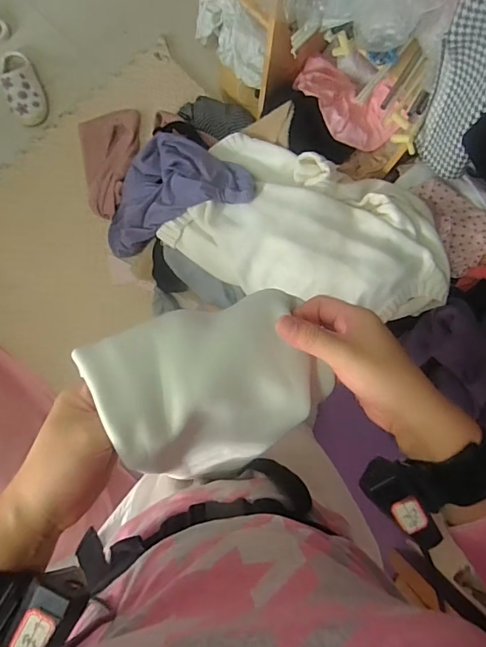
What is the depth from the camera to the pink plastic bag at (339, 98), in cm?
128.2
